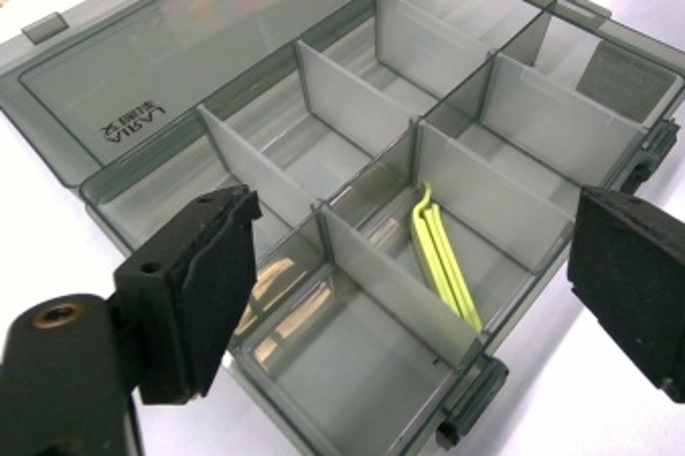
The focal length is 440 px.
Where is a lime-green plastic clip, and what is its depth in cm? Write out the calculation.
Location: (434, 252)
Edges: (422, 267), (454, 255)
Apparent size = sqrt((454 - 422)^2 + (267 - 255)^2) = 34 px
Physical size: about 1.3 cm
Distance = focal length * physical size / apparent size = 440 * 1.3 / 34 = 16.8 cm
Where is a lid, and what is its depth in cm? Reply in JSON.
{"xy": [104, 71], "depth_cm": 22.7}
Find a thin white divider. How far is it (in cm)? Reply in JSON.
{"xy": [426, 49], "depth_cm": 20.0}
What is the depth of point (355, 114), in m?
0.184
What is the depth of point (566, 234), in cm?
13.7
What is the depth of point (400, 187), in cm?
18.3
